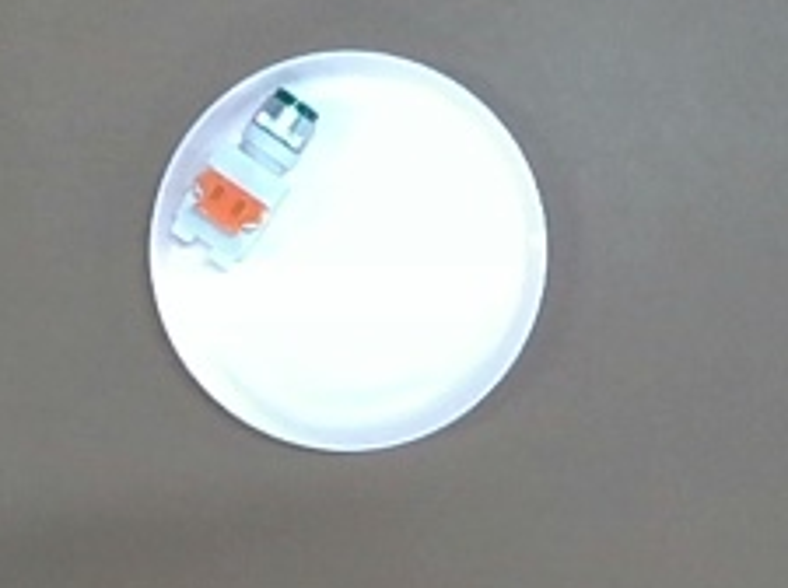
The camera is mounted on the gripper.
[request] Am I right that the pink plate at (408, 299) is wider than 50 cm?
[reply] no
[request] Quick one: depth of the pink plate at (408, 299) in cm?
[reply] about 64.7 cm
